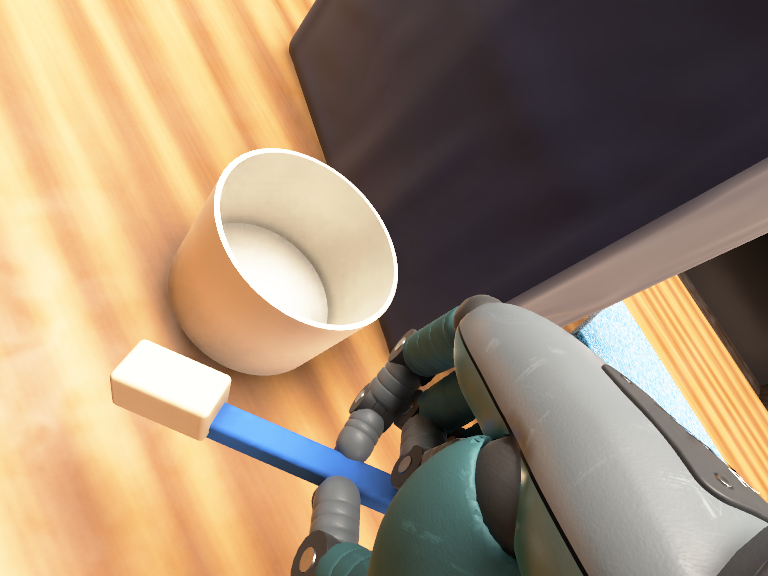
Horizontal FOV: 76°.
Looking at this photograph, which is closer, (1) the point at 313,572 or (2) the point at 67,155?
(1) the point at 313,572

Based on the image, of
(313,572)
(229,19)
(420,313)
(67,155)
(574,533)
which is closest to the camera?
(574,533)

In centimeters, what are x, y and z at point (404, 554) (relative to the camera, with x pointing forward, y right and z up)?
(9.7, 0.4, -5.3)

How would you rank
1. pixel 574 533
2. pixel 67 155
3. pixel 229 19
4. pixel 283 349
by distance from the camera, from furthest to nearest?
pixel 229 19, pixel 67 155, pixel 283 349, pixel 574 533

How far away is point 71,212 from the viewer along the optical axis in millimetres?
266

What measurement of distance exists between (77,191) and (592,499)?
0.296 m

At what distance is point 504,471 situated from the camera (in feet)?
0.298

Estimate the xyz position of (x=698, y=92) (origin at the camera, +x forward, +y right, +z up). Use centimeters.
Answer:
(22.1, 14.2, 8.8)

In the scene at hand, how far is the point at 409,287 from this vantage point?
0.350 metres

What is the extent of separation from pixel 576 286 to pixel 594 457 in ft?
0.807

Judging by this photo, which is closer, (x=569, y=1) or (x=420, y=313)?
(x=569, y=1)

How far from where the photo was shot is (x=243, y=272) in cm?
22.1

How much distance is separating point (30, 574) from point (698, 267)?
1.665 metres

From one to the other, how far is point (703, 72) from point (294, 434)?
9.27 inches

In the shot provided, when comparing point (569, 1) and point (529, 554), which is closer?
point (529, 554)

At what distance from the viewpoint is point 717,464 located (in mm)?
84

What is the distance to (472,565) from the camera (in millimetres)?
90

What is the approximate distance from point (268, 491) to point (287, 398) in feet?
0.177

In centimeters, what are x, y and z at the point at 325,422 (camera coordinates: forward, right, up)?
(30.5, -3.6, -8.4)

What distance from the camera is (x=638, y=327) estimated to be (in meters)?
0.642

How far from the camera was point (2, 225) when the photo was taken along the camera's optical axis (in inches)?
9.50

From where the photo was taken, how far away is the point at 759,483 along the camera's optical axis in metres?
0.712

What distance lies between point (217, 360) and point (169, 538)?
0.294 ft
